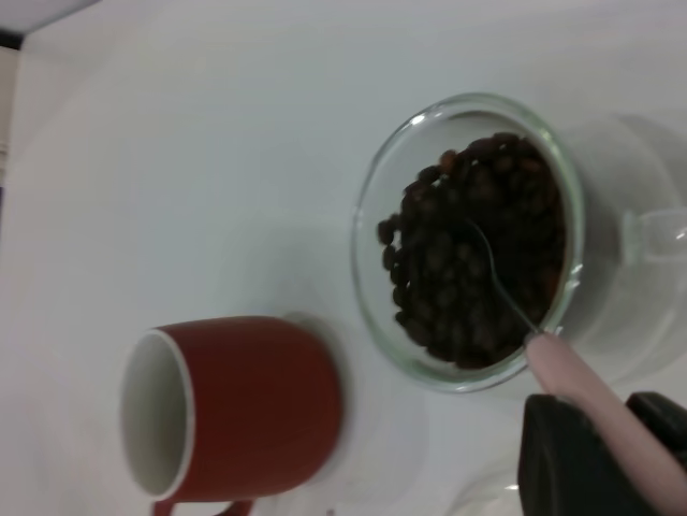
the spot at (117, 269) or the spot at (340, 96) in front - The spot at (340, 96)
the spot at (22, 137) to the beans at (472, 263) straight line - 73.6 cm
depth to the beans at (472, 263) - 21.1 cm
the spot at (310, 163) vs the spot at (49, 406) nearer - The spot at (310, 163)
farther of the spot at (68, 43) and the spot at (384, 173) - The spot at (68, 43)
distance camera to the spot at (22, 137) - 79.3 cm
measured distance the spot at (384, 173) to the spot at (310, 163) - 15.7 cm
